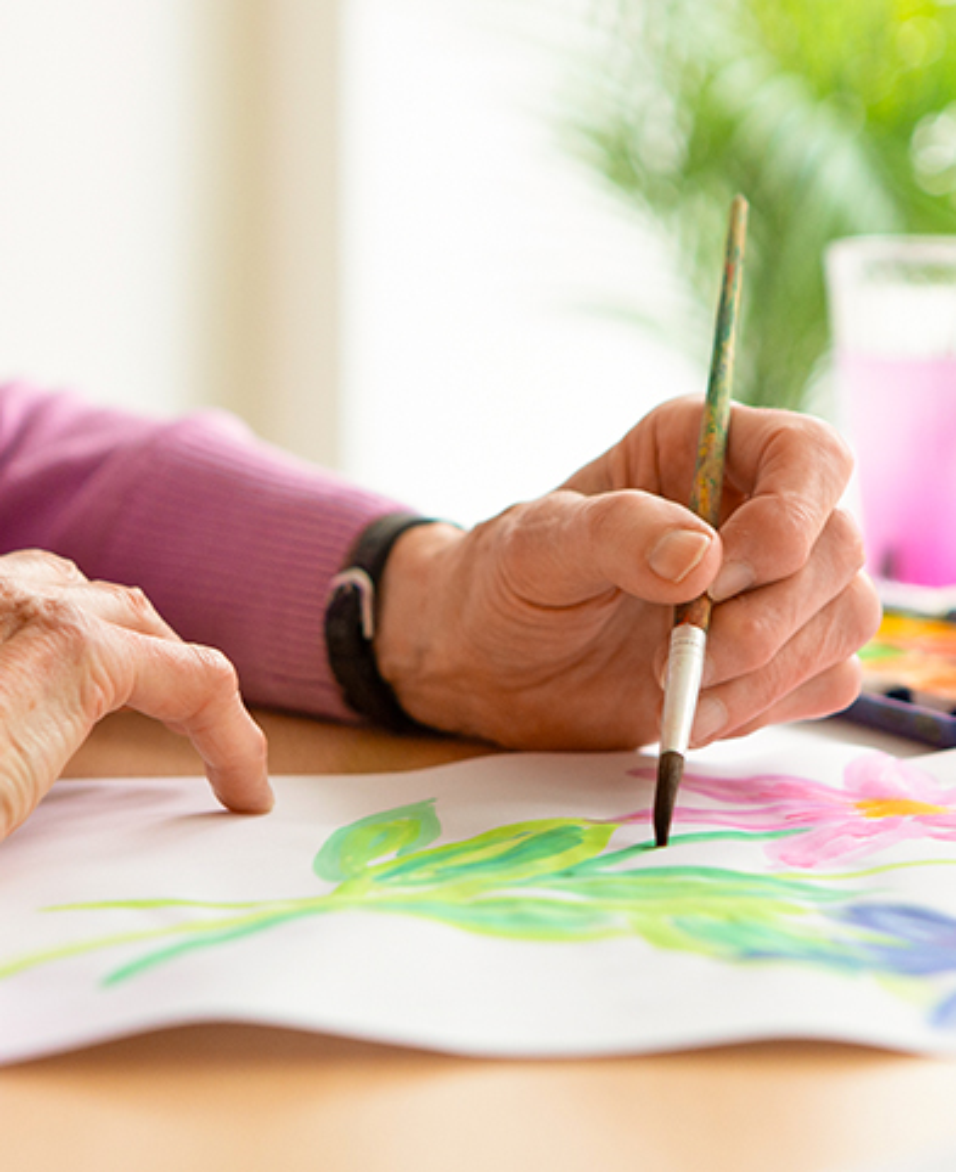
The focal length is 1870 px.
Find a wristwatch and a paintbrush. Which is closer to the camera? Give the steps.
Wristwatch: at (363, 623), depth ≈ 62.7 cm
Paintbrush: at (709, 511), depth ≈ 53.4 cm
Depths: 53.4 < 62.7
Answer: paintbrush
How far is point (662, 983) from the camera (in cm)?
39.9
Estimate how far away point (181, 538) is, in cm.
66.6
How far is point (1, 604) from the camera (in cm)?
47.6
